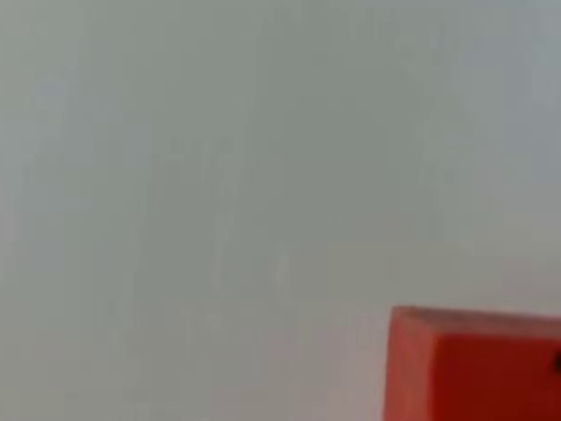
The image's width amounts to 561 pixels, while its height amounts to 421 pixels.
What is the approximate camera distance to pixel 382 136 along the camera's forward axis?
170mm

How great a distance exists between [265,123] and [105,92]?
0.03m

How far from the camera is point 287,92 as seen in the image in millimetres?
171

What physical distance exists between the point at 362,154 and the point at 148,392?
49mm

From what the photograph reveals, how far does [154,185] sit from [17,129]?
23 mm

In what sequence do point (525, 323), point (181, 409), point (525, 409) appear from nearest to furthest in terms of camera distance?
point (525, 409) → point (525, 323) → point (181, 409)

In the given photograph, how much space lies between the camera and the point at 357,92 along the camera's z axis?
0.559 feet

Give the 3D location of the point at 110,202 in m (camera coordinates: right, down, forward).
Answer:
(-0.026, -0.001, 0.171)

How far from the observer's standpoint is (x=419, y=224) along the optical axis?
16.8 cm

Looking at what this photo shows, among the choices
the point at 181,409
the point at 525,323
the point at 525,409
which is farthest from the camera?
the point at 181,409

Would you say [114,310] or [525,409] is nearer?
[525,409]

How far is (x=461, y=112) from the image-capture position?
169 millimetres

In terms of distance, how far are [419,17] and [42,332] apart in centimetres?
7.5

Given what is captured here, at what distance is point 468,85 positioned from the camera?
170 millimetres

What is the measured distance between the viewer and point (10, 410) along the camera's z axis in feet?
0.55

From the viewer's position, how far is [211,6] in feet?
0.57

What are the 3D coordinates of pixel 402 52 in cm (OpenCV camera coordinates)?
(1.8, -2.4, 17.1)

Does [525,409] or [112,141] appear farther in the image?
[112,141]

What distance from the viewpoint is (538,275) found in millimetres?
166

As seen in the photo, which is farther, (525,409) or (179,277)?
(179,277)

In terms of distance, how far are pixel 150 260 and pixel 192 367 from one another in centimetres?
1.7

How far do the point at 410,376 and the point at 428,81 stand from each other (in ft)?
0.19

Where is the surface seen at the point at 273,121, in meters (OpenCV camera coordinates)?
(-0.001, -0.014, 0.171)
